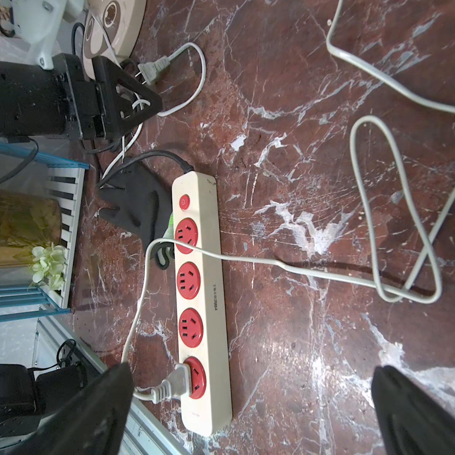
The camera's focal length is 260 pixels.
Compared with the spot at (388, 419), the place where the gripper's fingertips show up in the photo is higher.
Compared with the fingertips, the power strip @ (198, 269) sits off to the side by 2.1in left.
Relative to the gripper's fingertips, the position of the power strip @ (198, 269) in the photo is higher.
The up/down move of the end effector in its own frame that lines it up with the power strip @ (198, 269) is 2.6in down.
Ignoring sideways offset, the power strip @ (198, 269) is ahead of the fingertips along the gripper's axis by 6.2in.
